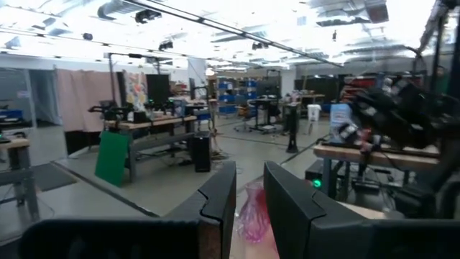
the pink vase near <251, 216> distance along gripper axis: 25.9 cm
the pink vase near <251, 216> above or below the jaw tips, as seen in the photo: below
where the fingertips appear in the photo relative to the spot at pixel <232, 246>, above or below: above
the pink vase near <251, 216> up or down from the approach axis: down
